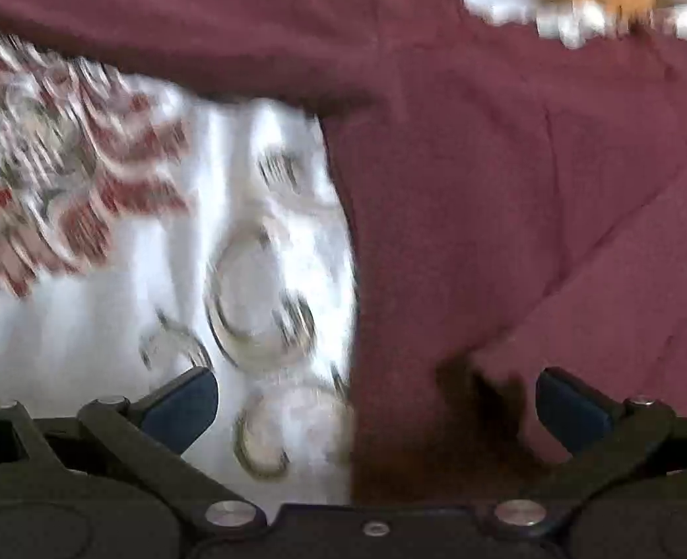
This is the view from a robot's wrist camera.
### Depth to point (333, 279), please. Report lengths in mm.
227

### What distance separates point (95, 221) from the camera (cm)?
20

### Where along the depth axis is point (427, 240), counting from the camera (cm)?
23

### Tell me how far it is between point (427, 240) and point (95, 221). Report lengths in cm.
15

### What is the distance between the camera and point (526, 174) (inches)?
10

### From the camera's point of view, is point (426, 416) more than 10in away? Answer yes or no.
No

